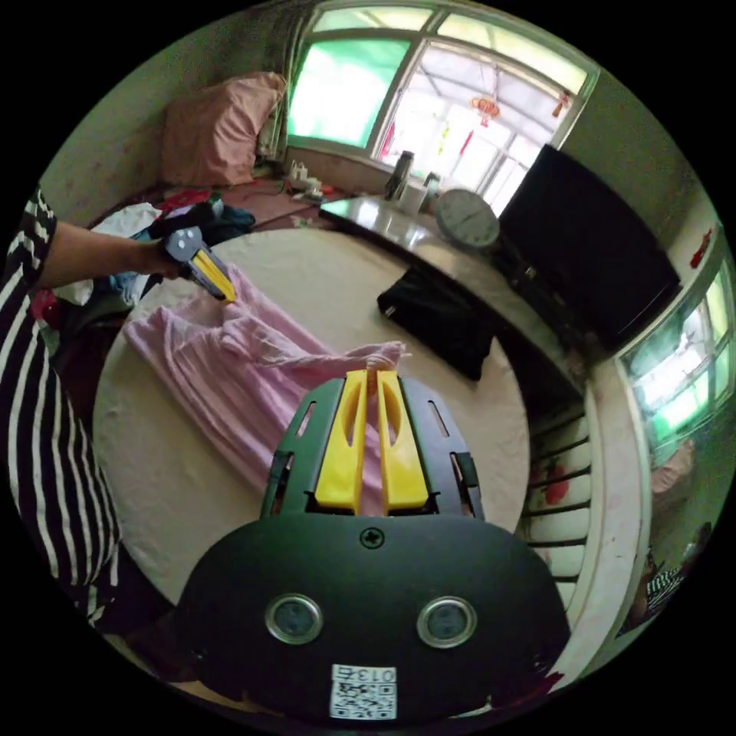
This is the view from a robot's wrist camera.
Which one is closer to the lens, pixel (300,209) or pixel (246,455), in this image?
=> pixel (246,455)
How far does the camera sit from pixel (500,546)?
=> around 3.9cm
Which one is closer up, pixel (221,218) or pixel (200,487)?
=> pixel (200,487)
Estimate how far from the lens pixel (465,537) is.
=> around 4.3cm
Work out how far pixel (353,324) is from the camera's viewpoint.
=> around 45.1cm
Tell me how far it is between pixel (353,324) and pixel (200,487).
=> around 40.9cm
